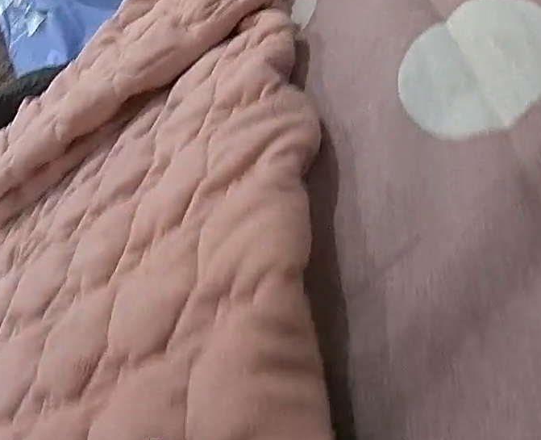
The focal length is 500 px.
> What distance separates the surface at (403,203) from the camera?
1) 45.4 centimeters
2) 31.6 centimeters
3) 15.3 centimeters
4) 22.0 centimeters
3
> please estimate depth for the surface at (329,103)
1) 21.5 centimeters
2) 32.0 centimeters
1
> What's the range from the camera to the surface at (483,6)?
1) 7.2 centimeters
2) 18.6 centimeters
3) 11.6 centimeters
2
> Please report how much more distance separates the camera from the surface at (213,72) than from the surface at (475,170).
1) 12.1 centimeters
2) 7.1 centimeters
1
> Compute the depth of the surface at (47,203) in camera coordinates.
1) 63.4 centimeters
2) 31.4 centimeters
2
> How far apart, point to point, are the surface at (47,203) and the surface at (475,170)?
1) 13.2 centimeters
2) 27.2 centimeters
2
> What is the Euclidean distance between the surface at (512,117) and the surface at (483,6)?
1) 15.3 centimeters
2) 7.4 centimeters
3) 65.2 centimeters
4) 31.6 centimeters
2
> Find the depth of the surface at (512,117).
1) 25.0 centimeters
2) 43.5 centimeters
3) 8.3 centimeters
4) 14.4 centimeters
4
